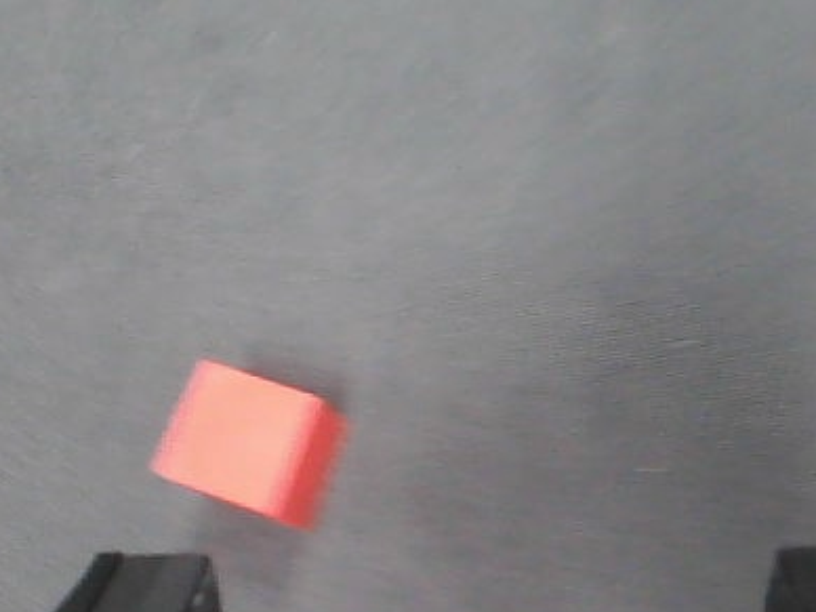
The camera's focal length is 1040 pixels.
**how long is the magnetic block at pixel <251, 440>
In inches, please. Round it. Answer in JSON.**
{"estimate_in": 2}

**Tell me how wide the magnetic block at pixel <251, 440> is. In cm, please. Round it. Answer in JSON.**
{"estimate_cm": 3}

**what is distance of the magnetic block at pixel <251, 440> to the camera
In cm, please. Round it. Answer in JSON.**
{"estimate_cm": 29}

